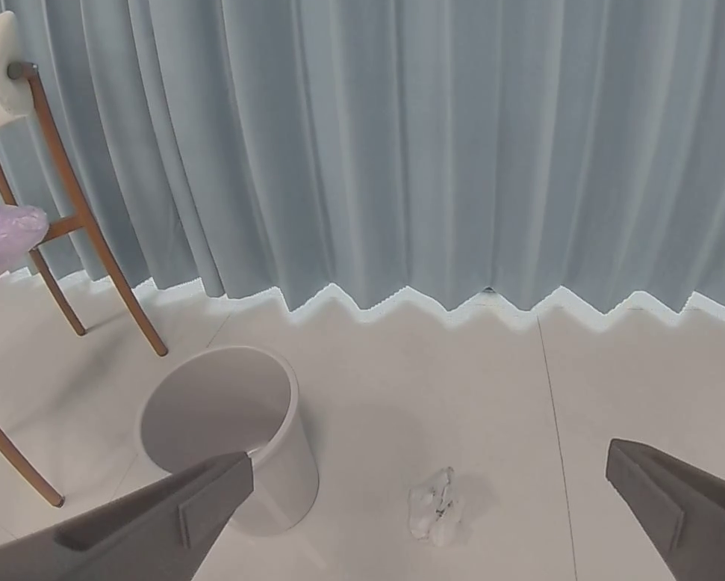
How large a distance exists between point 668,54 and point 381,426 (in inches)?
32.15

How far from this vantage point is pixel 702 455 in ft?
1.56

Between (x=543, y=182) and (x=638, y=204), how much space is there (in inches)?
7.74

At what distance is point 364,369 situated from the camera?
2.618 ft

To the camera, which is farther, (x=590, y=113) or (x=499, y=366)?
(x=499, y=366)

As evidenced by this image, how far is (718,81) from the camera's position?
44.2 cm

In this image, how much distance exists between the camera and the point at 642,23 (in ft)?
1.43

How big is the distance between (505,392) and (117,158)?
105.6cm

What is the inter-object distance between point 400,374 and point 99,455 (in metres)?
0.65

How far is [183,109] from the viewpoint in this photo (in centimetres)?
75.8

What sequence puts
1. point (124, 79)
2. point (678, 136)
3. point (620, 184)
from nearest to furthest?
point (678, 136) → point (620, 184) → point (124, 79)

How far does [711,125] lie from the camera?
0.49 m

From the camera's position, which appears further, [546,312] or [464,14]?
[546,312]

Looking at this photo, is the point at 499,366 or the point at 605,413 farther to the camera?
the point at 499,366

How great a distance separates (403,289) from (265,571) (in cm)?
68.6

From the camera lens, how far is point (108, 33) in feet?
2.21

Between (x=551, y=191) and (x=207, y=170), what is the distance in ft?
2.44

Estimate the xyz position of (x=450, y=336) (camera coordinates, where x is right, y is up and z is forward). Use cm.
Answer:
(19.1, -10.1, 82.8)

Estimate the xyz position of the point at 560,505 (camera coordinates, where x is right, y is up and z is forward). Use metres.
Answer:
(0.290, -0.336, 0.499)

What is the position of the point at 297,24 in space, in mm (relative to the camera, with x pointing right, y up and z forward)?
(-144, 510, 659)

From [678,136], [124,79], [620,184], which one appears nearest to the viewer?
[678,136]

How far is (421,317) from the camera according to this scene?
89.4 centimetres

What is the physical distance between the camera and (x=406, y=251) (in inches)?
36.20
